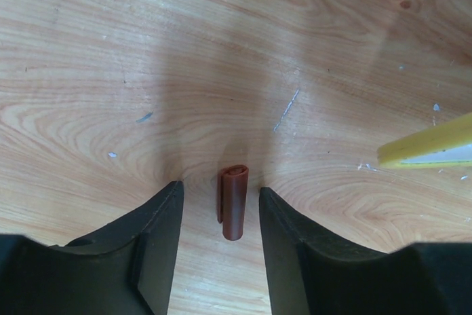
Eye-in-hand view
What is the Euclidean distance from the gripper fingertips to the brown marker cap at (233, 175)? I need it in cm. Digits only.

1.7

